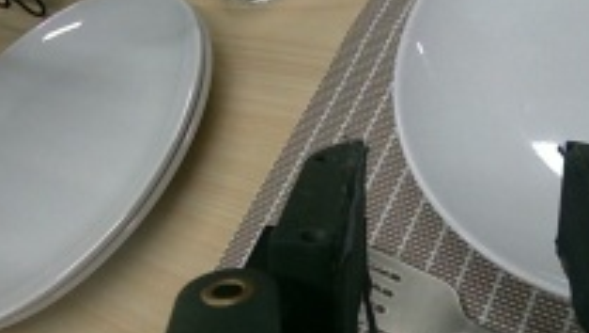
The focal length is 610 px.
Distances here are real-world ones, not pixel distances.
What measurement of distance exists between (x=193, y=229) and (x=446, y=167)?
0.122m

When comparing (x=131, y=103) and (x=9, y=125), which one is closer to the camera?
(x=131, y=103)

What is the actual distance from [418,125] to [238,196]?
0.092 metres

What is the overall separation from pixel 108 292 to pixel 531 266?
0.619ft

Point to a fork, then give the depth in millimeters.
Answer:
[435, 311], 195 millimeters

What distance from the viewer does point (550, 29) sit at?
220 mm

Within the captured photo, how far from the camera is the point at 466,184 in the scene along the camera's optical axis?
0.198 metres

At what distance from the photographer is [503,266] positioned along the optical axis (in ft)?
0.563

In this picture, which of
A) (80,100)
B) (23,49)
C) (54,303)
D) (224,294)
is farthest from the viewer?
(23,49)

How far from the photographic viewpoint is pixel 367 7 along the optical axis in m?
0.291

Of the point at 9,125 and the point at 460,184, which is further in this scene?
the point at 9,125

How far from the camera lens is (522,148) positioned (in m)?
0.200

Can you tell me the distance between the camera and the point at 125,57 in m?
0.365

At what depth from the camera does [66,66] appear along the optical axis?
394mm

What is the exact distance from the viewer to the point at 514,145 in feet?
0.664

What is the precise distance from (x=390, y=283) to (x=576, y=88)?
95mm

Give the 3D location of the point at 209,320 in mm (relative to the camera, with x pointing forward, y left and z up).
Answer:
(65, 8, -15)

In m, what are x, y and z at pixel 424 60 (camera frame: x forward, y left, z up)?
(0.234, -0.051, 0.041)
